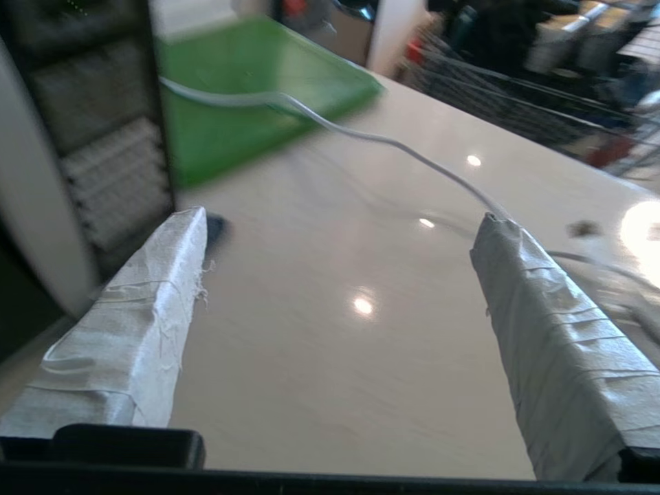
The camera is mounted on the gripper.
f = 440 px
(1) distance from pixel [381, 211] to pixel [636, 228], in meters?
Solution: Approximately 0.313 m
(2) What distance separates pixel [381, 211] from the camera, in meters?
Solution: Approximately 0.513 m
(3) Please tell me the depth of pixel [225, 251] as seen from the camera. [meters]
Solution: Approximately 0.430 m
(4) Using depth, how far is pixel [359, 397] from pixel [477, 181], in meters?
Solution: Approximately 0.335 m
